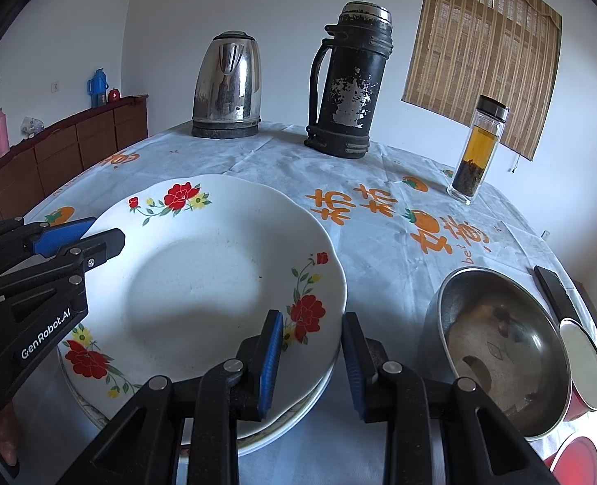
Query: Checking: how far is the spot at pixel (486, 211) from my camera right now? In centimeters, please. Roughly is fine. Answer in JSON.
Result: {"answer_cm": 42}
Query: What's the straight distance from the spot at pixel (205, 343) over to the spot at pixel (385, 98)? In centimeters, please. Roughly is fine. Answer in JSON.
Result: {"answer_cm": 179}
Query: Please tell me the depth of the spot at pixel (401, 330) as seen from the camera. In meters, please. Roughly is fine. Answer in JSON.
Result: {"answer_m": 0.17}
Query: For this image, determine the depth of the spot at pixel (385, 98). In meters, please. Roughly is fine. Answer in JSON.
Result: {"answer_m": 1.44}
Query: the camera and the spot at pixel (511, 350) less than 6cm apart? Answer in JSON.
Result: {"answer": false}
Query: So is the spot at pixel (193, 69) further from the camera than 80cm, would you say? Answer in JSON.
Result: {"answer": true}
